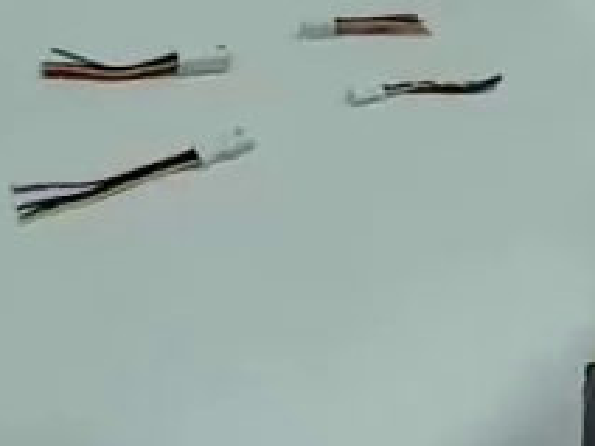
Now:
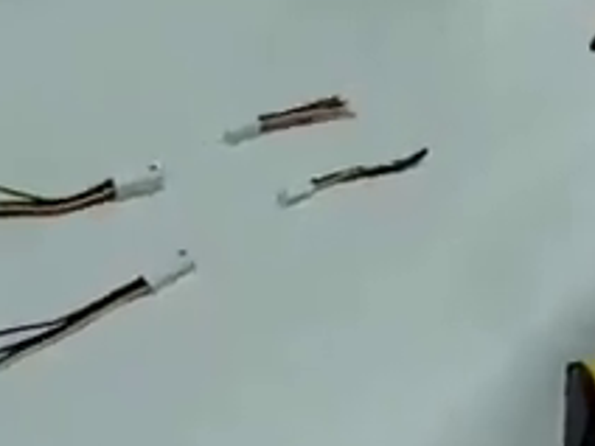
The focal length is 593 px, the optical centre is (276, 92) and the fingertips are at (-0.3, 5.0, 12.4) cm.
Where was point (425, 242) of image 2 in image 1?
[491, 165]
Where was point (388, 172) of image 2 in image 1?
[460, 92]
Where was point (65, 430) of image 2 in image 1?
[88, 294]
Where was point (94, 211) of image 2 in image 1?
[154, 82]
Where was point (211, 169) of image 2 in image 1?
[281, 59]
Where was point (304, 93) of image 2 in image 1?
[381, 6]
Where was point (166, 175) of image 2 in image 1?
[234, 57]
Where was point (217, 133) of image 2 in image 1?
[292, 27]
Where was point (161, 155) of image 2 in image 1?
[229, 39]
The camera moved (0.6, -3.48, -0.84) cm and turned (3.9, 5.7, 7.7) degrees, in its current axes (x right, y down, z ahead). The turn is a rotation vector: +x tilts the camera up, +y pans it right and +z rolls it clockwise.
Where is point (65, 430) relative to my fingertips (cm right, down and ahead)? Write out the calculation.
In image 1: (88, 294)
Lens distortion: too large to triangulate
Depth by eye ≈ 18.6 cm
Right of the camera ≈ -7.9 cm
Down from the camera ≈ 12.7 cm
Offset = (right, down, depth) − fingertips = (-7.9, 12.7, 18.6) − (-0.3, 5.0, 12.4) = (-7.6, 7.7, 6.2) cm
Would the fingertips close on that exact spot? no
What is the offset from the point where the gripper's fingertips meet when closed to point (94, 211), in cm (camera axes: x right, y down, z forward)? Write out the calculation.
In image 1: (154, 82)
Lens distortion: too large to triangulate
Depth by eye ≈ 27.5 cm
Right of the camera ≈ -8.9 cm
Down from the camera ≈ 5.8 cm
Offset = (right, down, depth) − fingertips = (-8.9, 5.8, 27.5) − (-0.3, 5.0, 12.4) = (-8.6, 0.8, 15.1) cm
Would the fingertips close on that exact spot? no
